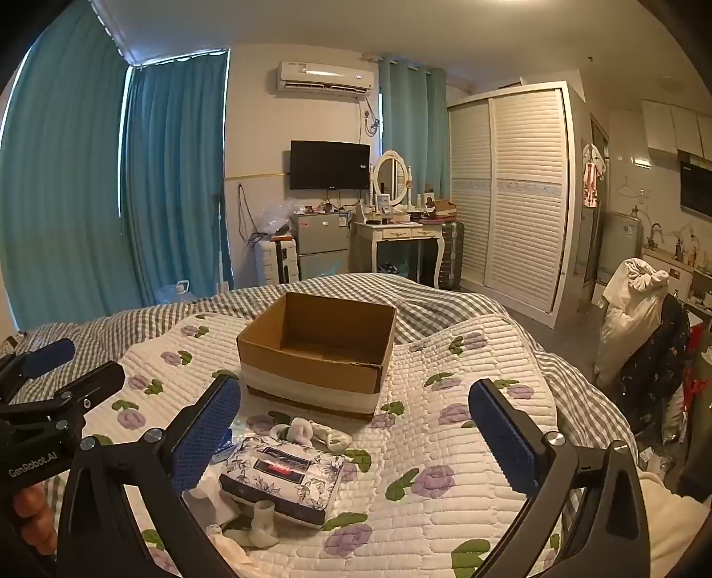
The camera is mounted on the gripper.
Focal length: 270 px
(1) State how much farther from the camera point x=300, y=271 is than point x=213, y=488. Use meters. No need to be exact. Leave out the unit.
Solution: 1.9
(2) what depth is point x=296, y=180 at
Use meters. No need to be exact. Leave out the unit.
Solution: 2.1
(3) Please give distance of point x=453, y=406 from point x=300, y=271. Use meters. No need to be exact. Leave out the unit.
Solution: 1.9
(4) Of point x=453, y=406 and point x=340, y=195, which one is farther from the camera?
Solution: point x=340, y=195
